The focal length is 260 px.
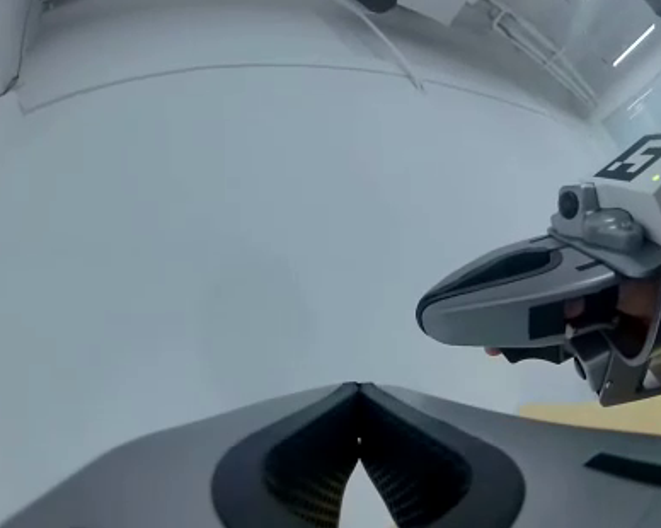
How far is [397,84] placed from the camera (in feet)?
3.448

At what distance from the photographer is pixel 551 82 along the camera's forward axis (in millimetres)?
2622

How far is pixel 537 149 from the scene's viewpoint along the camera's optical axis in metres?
1.360

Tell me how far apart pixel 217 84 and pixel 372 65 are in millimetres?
759

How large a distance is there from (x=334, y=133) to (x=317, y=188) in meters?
0.246

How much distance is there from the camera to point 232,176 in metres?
0.628

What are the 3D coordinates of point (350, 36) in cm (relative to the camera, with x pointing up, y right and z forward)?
(125.9, 8.3, 113.9)

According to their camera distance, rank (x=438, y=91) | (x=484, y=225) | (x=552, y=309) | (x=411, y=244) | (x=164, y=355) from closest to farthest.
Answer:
(x=552, y=309), (x=164, y=355), (x=411, y=244), (x=484, y=225), (x=438, y=91)

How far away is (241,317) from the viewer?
0.512 meters

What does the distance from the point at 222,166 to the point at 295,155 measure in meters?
0.205

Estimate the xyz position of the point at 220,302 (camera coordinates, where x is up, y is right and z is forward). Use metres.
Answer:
(-0.079, -0.226, 0.513)

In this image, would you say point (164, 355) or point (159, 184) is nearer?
point (164, 355)

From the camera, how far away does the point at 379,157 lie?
798 millimetres

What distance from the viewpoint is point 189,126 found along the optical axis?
0.646 meters

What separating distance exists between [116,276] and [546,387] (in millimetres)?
1227

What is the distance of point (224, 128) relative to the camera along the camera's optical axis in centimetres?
67.6

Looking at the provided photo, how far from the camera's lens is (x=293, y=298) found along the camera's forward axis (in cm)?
55.3

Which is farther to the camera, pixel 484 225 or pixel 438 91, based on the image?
pixel 438 91

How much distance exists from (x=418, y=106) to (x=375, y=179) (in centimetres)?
59.4

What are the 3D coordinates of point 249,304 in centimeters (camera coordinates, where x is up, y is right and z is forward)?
(-8.3, -16.9, 52.6)

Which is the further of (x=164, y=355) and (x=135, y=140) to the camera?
(x=135, y=140)

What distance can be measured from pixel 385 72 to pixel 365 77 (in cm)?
17.4

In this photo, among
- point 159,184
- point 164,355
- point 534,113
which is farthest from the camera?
point 534,113
